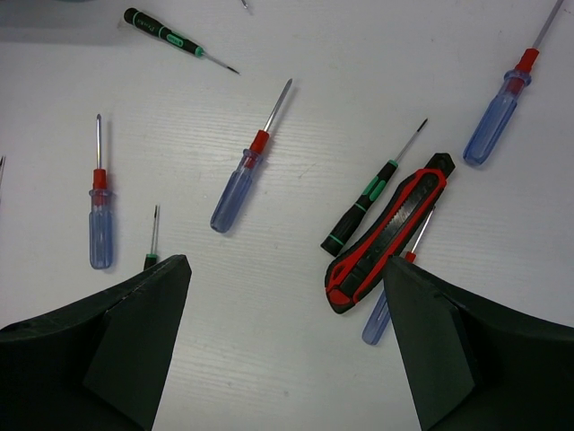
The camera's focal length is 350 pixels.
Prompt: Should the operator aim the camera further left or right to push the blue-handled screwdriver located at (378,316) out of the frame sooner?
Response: left

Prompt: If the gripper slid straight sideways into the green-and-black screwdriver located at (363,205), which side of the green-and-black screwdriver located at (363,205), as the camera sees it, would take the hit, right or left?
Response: left

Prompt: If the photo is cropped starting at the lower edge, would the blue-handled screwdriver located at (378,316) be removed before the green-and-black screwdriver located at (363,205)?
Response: yes

